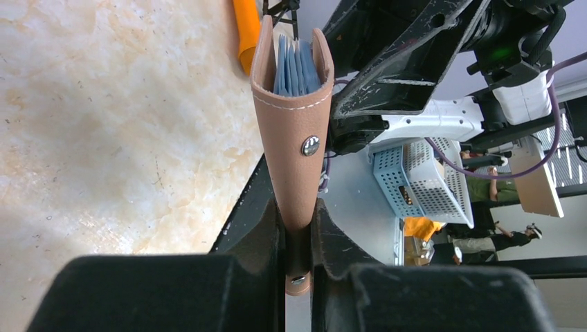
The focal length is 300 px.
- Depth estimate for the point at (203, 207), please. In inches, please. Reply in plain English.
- The distance between the lens and the point at (203, 207) is 13.0 in.
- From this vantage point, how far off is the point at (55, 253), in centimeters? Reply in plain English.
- Looking through the camera, the point at (55, 253) is about 21.2 cm away.
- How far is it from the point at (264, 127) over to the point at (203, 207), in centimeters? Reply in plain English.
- The straight-line distance between the point at (264, 127) and the point at (203, 207) is 26.9 cm.
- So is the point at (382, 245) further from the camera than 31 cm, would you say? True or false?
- True
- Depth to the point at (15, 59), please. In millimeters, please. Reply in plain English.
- From where the picture was taken, the point at (15, 59) is about 220 mm away.
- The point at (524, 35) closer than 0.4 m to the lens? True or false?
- True
